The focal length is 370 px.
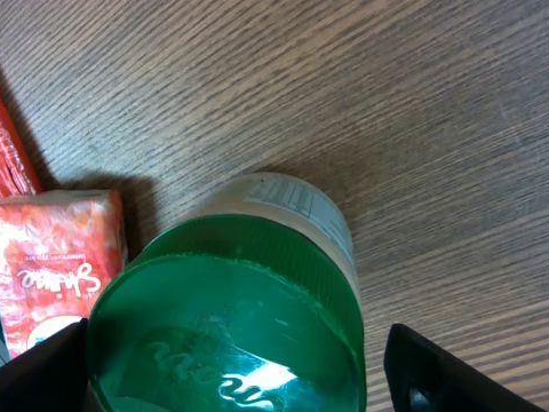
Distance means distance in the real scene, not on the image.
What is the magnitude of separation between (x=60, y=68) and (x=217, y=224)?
0.123 meters

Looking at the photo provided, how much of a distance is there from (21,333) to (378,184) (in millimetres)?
160

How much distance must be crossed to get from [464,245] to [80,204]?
15.1cm

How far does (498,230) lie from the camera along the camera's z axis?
5.74 inches

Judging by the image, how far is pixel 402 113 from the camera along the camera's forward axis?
0.139 metres

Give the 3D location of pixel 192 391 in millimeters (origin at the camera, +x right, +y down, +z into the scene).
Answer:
(-19, 43, 84)

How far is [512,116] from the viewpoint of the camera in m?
0.134

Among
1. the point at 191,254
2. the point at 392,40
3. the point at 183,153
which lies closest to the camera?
the point at 191,254

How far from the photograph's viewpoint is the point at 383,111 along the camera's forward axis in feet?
0.457

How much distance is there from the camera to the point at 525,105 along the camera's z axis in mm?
133

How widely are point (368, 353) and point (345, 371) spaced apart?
10.1cm

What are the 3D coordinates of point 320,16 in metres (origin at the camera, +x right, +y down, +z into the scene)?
(0.016, -0.067, 0.133)

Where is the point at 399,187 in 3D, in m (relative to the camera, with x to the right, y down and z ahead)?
(0.047, -0.007, 0.146)

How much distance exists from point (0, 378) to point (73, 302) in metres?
0.095

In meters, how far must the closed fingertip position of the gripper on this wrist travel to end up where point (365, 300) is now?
0.083

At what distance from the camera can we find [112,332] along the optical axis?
82mm

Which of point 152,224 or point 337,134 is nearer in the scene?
point 337,134

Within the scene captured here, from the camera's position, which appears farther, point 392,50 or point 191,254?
point 392,50

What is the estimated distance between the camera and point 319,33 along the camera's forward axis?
0.442ft

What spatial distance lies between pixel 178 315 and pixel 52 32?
0.462 feet

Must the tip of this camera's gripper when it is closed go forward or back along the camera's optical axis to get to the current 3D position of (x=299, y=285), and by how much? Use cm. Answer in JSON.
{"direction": "back", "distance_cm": 1.9}

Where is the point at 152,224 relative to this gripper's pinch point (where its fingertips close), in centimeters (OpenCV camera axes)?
(-4.7, -2.6, 7.2)

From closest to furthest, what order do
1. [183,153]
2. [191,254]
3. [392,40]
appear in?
[191,254], [392,40], [183,153]

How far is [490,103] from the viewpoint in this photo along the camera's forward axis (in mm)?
134

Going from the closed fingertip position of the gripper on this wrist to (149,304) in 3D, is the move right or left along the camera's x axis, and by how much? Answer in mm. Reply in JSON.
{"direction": "left", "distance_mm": 18}

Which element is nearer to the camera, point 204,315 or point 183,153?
point 204,315

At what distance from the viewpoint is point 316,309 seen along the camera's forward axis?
0.076 metres
